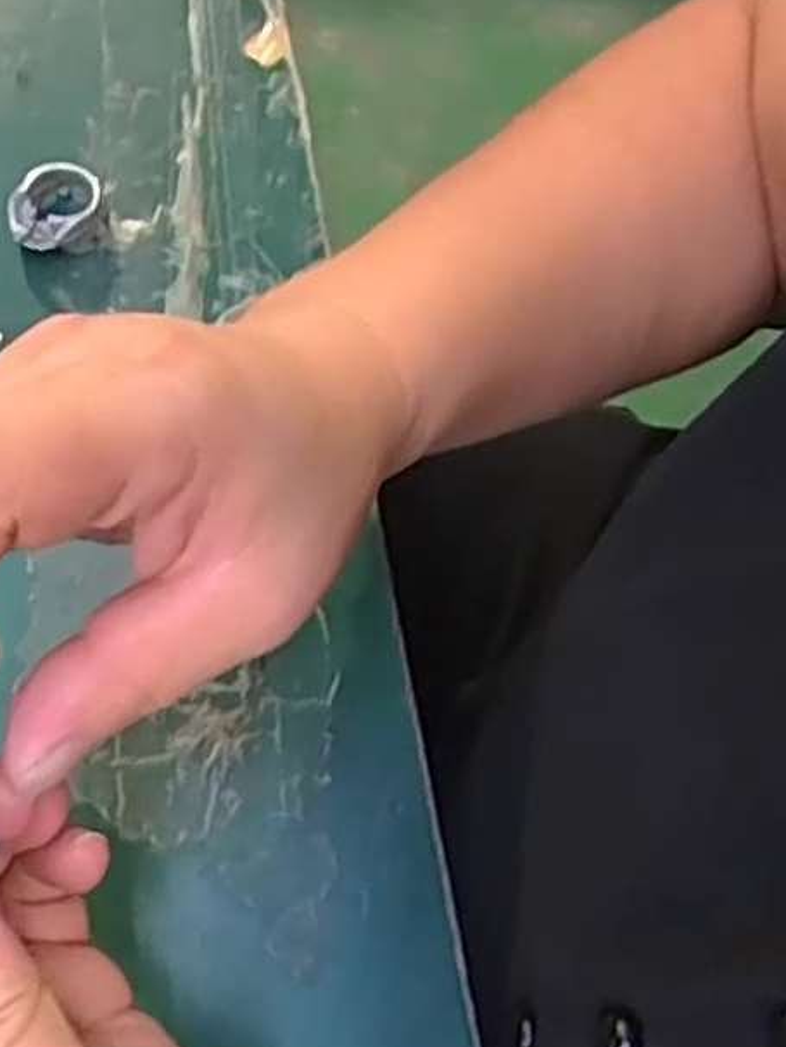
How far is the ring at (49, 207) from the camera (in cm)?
34.1
